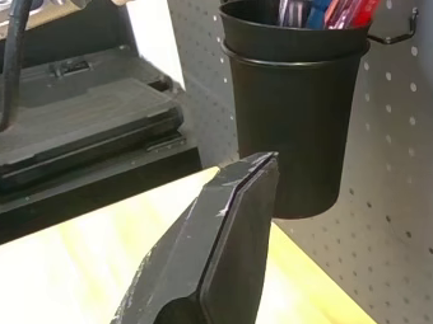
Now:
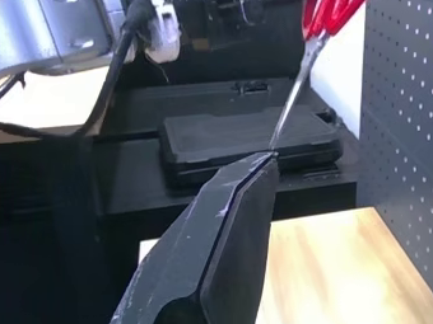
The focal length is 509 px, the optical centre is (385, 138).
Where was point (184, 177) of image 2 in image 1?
[8, 180]
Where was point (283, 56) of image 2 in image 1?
[101, 27]
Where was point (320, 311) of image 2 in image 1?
hidden
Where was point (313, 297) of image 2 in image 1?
hidden
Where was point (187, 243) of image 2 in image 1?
on the gripper
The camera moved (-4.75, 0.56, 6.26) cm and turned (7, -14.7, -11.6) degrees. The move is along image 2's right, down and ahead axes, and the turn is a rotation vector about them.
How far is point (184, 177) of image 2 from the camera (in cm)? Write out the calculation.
Same point in image 1: (8, 180)
Lens distortion: too large to triangulate
Depth ~ 89.5 cm
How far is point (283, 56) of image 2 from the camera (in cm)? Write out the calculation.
Same point in image 1: (101, 27)
Lens distortion: small
Corrected for the turn = (101, 27) rotated by (-7, 14.7, 11.6) degrees = (275, 62)
Disparity in x = 275 - 283 = -8 px, too small to triangulate
Depth ~ 149.9 cm
